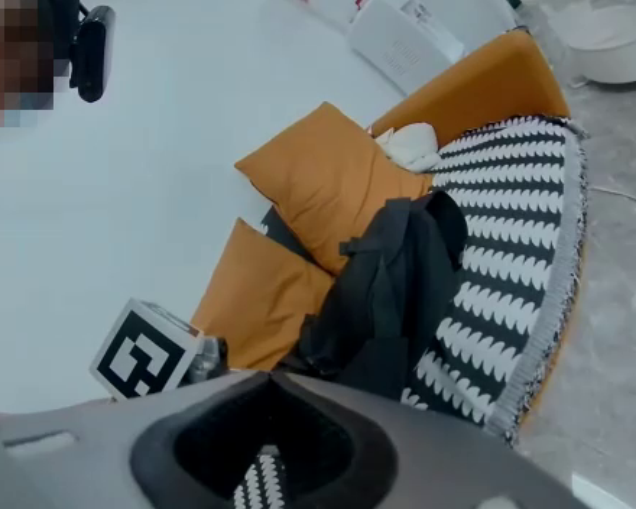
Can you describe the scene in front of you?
I see an orange sofa against a white wall, with a black-and-white fringed blanket spread over it. Two orange cushions, a black bag and a crumpled white cloth are on it, and there's a cube with a black-and-white marker near the cushions. Part of my gripper is visible along the bottom, and the floor on the right is grey.
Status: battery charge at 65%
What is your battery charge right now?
My battery charge is at 65%.
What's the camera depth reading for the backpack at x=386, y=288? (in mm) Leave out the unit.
305
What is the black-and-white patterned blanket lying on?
An orange sofa.
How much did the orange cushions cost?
I can't tell from a photo.
